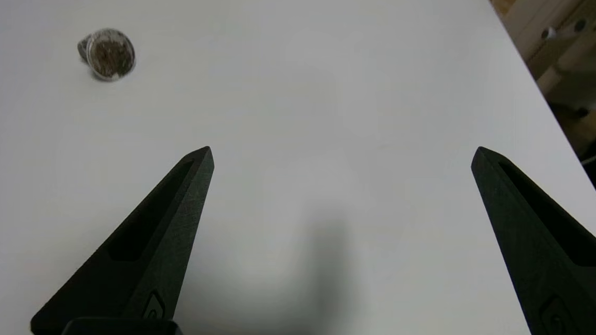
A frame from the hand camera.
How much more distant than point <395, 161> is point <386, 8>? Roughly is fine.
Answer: Approx. 139 mm.
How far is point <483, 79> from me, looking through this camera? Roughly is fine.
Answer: Approx. 372 mm.
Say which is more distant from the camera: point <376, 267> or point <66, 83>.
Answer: Point <66, 83>.
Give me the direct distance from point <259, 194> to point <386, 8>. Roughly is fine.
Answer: Approx. 308 mm.
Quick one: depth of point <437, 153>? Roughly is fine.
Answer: Approx. 293 mm.
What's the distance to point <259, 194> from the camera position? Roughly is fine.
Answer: Approx. 236 mm.
